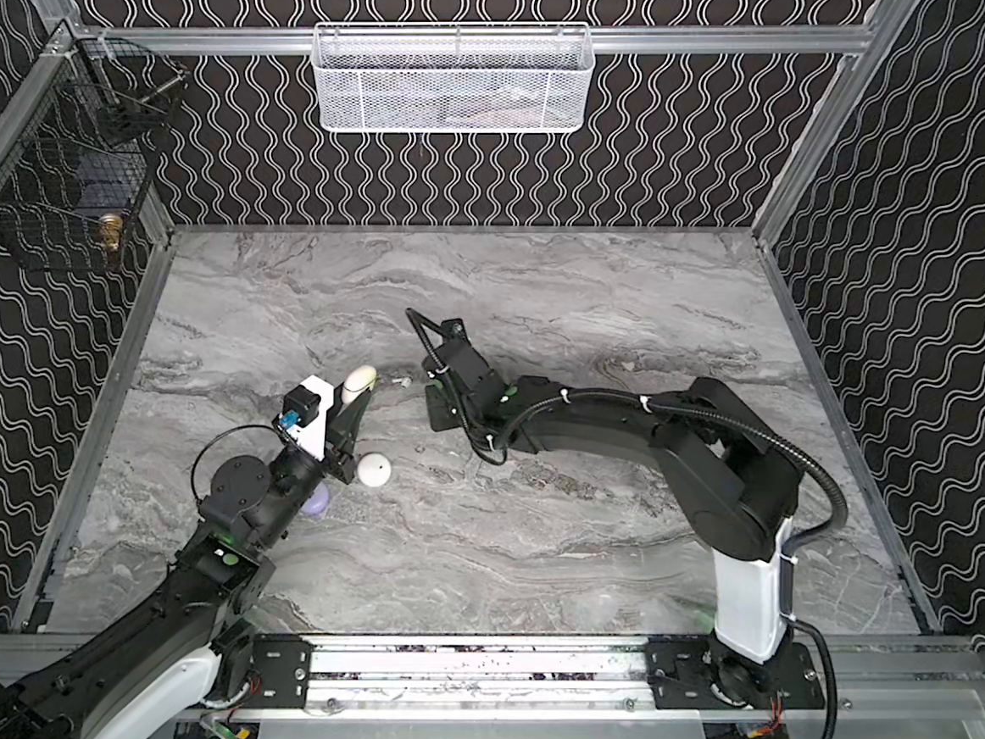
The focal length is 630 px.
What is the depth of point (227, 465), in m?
0.62
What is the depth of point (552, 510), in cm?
88.5
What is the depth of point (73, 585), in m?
0.83
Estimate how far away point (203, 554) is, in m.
0.63
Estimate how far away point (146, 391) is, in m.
1.01
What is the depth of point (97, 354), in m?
1.05
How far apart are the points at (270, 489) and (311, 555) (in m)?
0.29
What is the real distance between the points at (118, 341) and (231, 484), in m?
0.64
